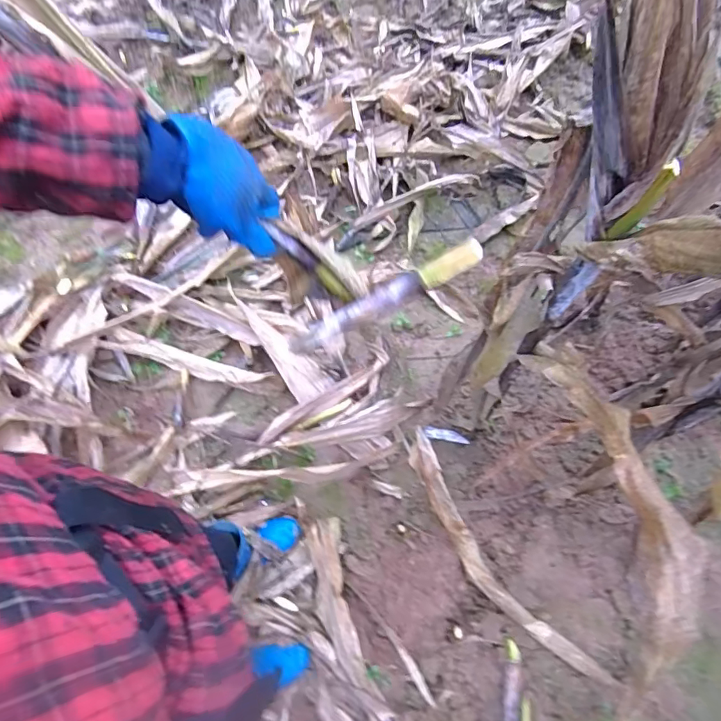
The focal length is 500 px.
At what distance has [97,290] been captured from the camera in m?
1.389

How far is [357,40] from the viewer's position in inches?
84.06

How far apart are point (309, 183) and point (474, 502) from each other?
1.155 m

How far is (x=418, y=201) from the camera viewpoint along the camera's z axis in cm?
163.2

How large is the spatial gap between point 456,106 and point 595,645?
1.680m

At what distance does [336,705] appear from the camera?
0.979 m

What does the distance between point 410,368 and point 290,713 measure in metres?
0.874

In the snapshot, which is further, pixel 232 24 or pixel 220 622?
pixel 232 24

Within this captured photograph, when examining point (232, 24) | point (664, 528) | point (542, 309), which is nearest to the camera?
point (664, 528)

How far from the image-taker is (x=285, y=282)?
1.511 m

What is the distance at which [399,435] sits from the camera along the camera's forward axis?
1279 millimetres

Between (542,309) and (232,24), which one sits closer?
(542,309)

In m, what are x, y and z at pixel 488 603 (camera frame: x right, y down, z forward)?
(0.276, 0.527, 1.071)

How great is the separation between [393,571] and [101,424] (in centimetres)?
74.1

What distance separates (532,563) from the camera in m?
1.137

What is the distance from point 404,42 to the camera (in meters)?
2.118

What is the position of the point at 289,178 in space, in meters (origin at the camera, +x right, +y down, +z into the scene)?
(-0.243, -0.620, 1.714)

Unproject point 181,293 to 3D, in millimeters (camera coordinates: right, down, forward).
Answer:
(-486, -180, 1361)

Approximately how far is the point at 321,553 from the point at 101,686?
3.175 feet

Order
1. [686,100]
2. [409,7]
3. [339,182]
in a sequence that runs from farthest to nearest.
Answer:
[409,7] → [339,182] → [686,100]

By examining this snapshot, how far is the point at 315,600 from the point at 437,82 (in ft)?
5.718

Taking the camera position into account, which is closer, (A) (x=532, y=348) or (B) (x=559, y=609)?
(A) (x=532, y=348)

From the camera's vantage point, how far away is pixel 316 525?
3.781 feet
